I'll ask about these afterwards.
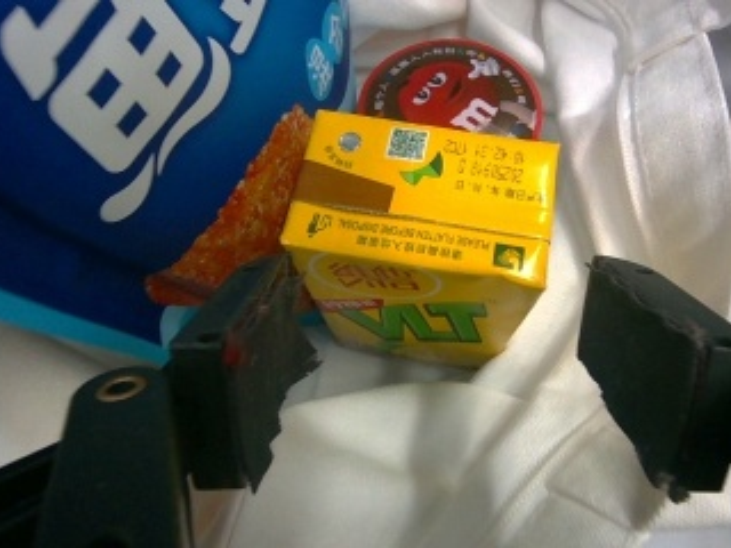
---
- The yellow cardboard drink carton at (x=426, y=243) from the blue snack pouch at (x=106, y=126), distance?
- approx. 6.7 cm
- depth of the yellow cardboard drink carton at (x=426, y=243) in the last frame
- approx. 11.4 cm
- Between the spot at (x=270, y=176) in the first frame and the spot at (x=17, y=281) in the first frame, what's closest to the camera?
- the spot at (x=17, y=281) in the first frame
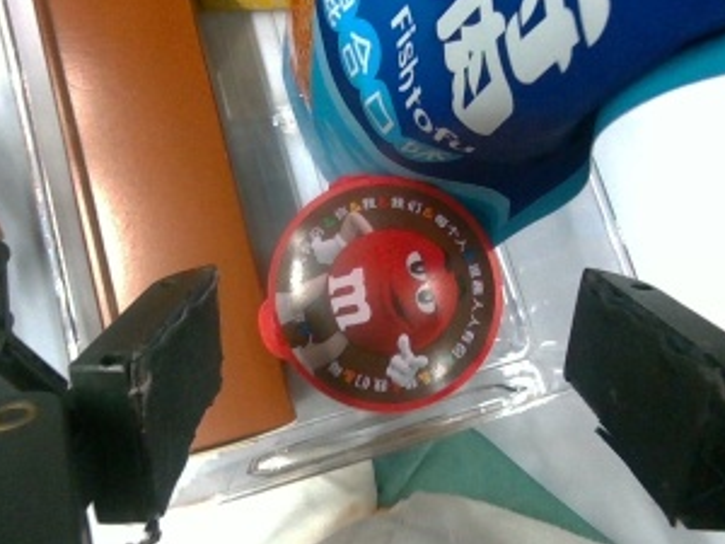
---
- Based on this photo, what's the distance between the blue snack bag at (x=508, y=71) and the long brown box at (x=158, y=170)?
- approx. 11.2 cm
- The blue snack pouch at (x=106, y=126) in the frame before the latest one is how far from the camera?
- approx. 9.0 cm
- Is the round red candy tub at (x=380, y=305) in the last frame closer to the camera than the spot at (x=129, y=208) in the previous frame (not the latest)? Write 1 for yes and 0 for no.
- 0
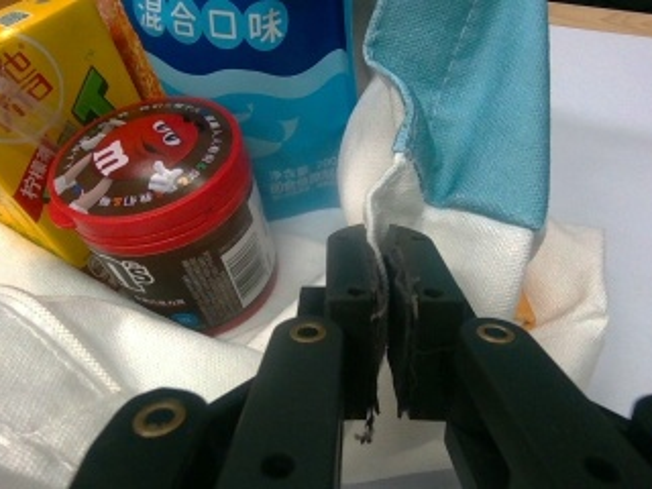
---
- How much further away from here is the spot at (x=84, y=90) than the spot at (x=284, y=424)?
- approx. 10.4 cm
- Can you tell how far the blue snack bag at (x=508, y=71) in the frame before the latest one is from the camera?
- approx. 8.2 cm
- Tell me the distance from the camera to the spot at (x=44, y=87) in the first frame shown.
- approx. 7.9 cm
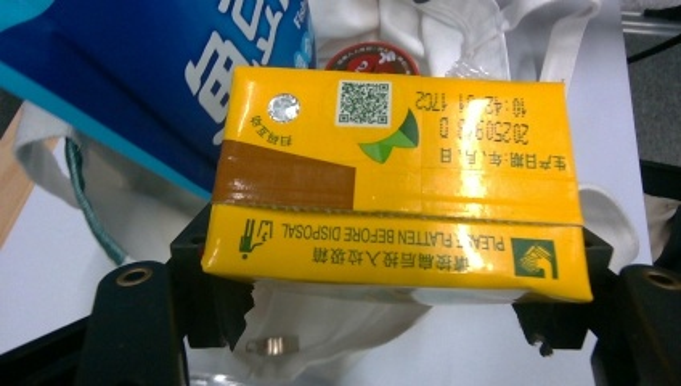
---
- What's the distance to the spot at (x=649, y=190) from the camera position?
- approx. 41.3 cm
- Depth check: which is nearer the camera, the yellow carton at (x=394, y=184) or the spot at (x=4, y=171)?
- the yellow carton at (x=394, y=184)
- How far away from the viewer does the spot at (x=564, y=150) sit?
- approx. 7.1 cm
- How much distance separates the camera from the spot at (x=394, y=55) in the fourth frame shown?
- approx. 23.2 cm
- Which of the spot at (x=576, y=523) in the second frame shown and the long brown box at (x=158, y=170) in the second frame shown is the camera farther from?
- the spot at (x=576, y=523) in the second frame shown
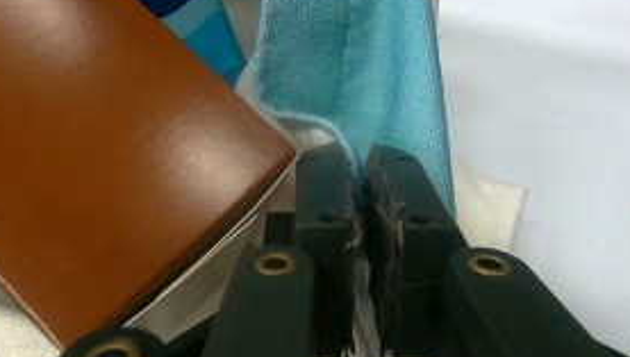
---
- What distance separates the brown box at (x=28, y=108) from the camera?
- approx. 10.4 cm
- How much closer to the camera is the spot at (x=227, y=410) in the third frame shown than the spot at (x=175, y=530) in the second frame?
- 13.4 cm
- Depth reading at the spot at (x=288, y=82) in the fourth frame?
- approx. 7.7 cm
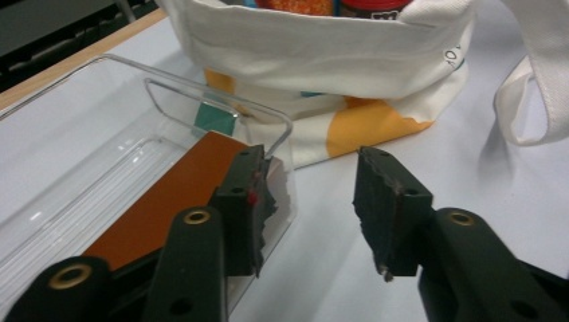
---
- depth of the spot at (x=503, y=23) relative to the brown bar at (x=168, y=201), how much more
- approx. 17.8 cm
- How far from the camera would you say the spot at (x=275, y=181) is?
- approx. 13.9 cm
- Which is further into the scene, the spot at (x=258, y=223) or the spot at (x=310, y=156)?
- the spot at (x=310, y=156)
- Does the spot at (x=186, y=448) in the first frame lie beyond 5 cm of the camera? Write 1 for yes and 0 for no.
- 1
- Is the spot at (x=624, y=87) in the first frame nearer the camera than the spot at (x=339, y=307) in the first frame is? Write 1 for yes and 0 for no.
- 0
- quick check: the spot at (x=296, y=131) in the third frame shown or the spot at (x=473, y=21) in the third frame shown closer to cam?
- the spot at (x=473, y=21) in the third frame shown
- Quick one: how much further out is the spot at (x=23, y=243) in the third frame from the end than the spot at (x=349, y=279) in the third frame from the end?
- approx. 22.6 cm
